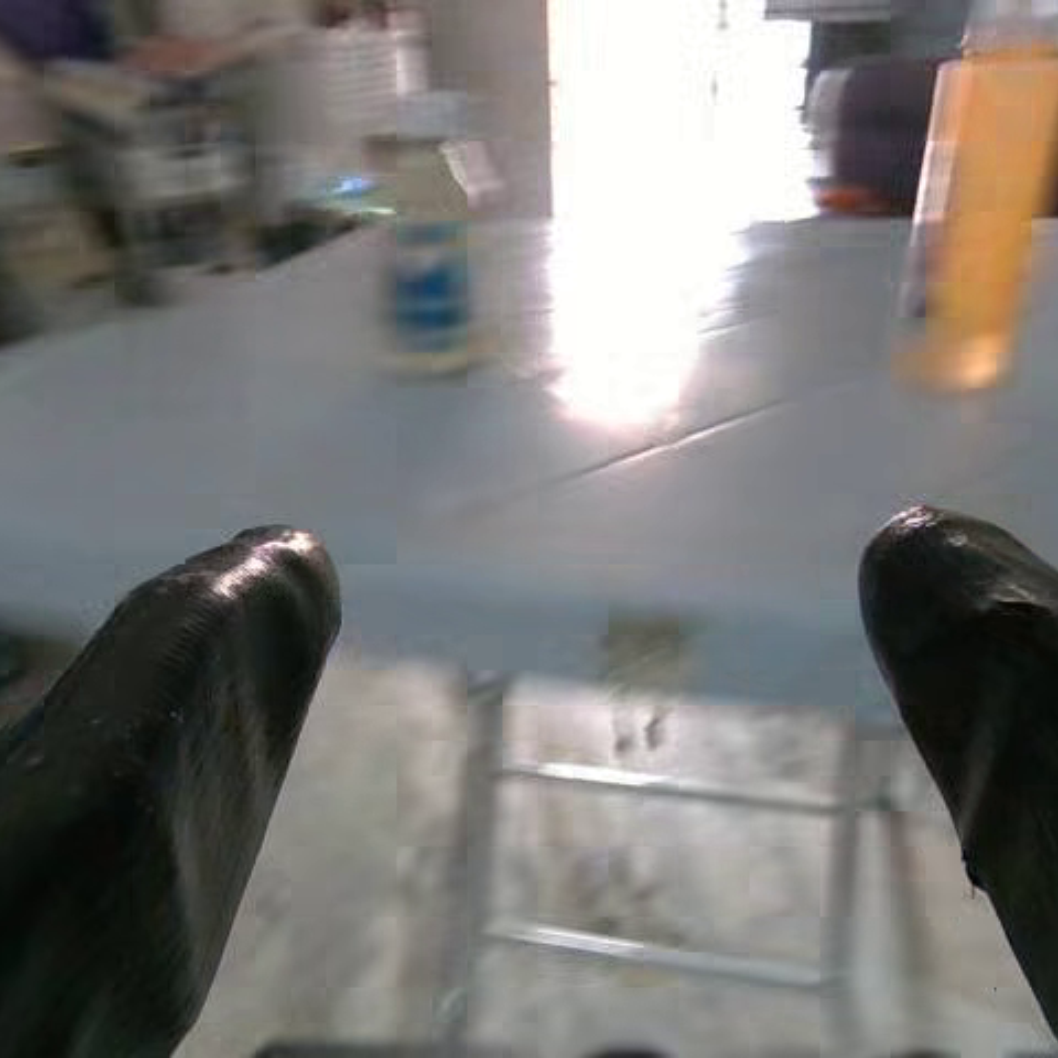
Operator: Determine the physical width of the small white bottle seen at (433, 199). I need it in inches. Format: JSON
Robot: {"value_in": 1.5}
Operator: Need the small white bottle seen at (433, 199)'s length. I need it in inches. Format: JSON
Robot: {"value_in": 5.3}
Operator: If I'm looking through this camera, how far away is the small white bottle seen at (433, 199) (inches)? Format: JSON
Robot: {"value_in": 17.0}
